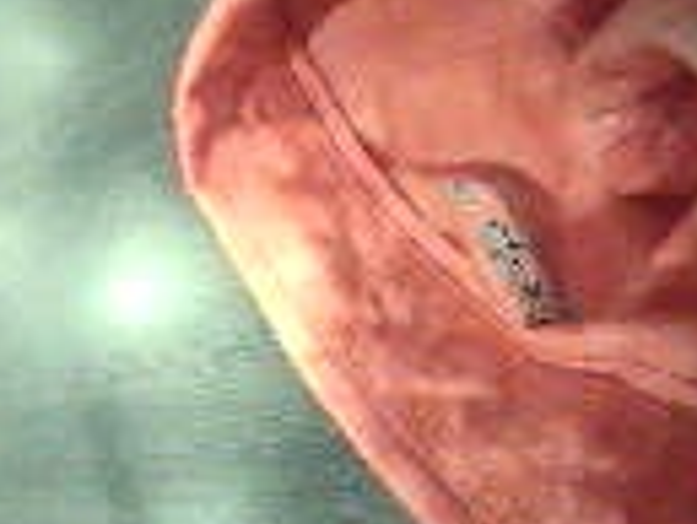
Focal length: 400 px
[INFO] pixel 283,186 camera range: 100 mm
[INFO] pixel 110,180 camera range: 96 mm
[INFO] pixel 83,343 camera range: 106 mm
